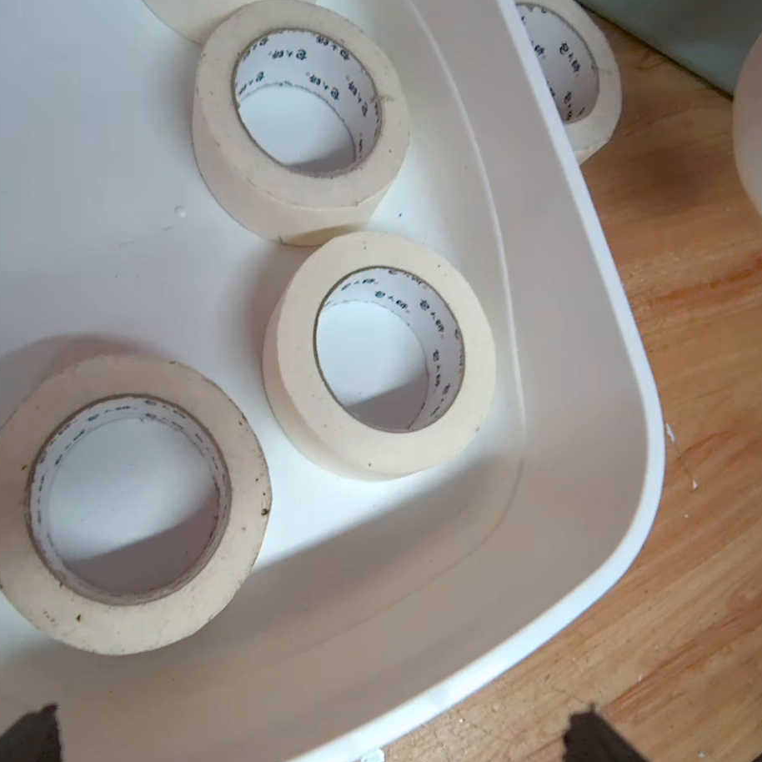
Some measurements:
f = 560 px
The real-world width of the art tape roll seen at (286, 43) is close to 11.4cm.
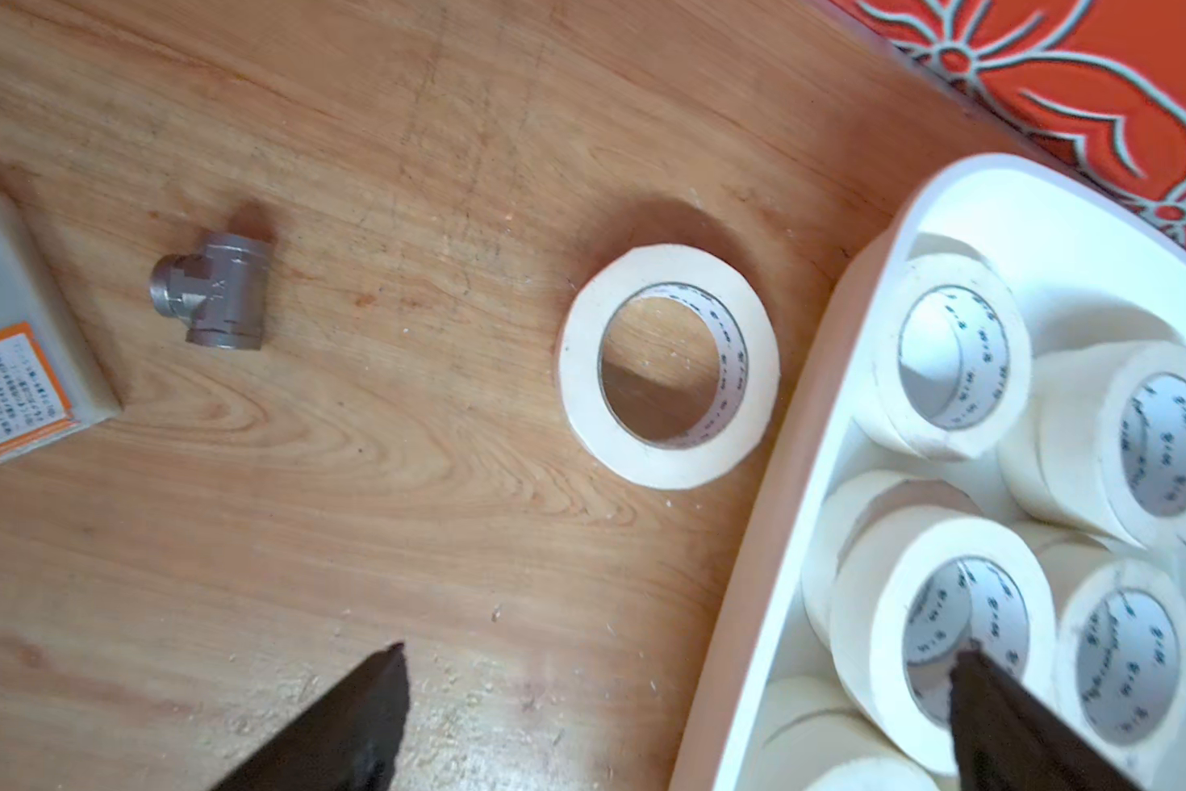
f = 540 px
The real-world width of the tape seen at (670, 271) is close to 11.6cm.
